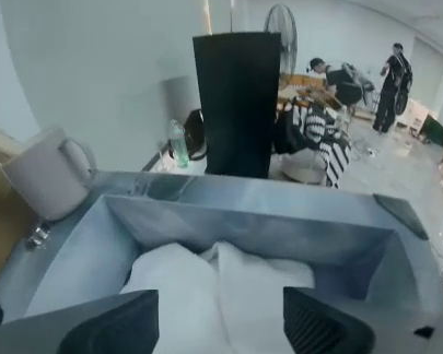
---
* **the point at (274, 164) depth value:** 166.4cm
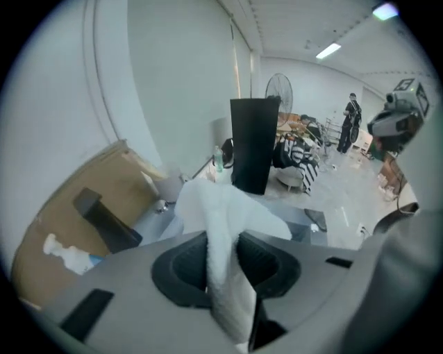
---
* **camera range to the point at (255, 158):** 103.2cm
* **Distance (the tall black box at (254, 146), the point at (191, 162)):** 60.5cm
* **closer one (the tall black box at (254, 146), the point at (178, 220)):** the point at (178, 220)
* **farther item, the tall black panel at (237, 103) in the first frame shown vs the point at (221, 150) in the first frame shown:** the point at (221, 150) in the first frame shown
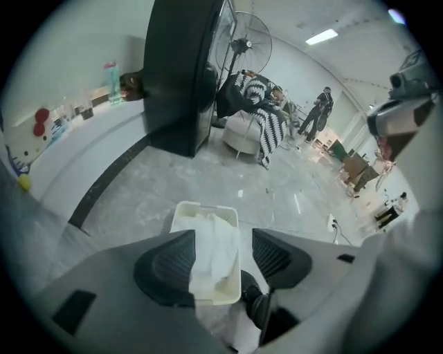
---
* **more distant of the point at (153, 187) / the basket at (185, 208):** the point at (153, 187)
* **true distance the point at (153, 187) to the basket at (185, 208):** 29.5cm
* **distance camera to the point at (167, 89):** 44.1cm
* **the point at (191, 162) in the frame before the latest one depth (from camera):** 86.6cm
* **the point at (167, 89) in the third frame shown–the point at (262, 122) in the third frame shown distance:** 59.9cm
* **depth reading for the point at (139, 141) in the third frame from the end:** 77.1cm
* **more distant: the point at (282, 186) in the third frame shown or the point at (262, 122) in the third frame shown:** the point at (282, 186) in the third frame shown
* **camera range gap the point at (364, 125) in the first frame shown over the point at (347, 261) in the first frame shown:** 265.1cm
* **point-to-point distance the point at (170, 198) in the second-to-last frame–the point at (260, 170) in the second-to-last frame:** 99.6cm
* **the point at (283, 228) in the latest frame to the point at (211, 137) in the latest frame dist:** 106.4cm
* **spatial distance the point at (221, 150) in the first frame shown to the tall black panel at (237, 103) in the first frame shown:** 32.0cm
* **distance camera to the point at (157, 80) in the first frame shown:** 84.2cm
